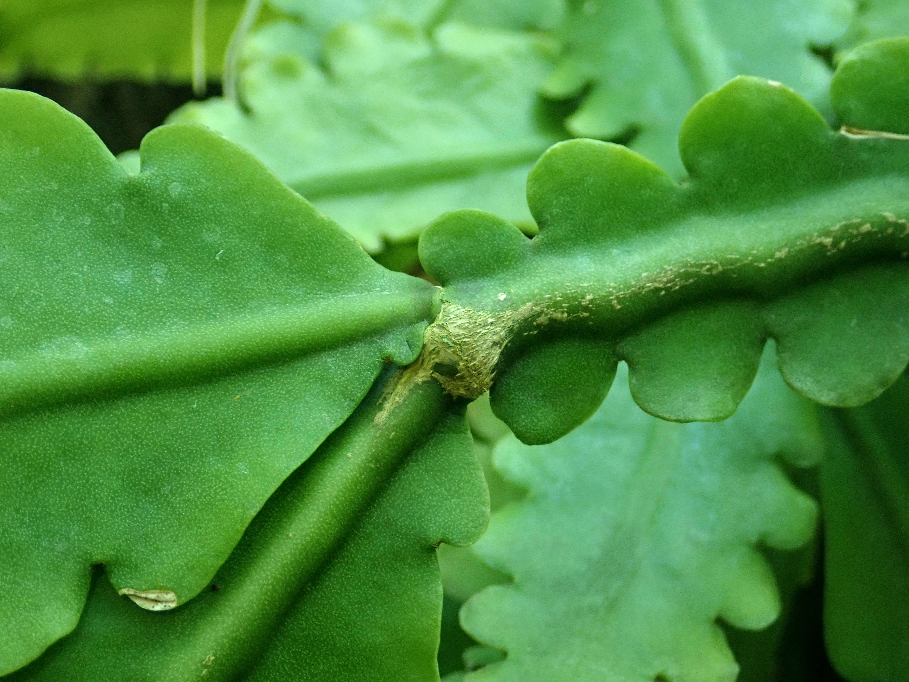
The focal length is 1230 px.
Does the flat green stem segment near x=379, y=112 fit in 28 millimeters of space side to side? no
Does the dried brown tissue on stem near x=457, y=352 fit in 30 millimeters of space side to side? yes
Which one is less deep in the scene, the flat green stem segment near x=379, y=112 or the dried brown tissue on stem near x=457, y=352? the dried brown tissue on stem
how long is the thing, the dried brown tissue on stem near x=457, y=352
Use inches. approx. 1.1 inches
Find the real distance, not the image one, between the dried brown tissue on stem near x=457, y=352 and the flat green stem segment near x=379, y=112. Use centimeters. approx. 8.8 centimeters
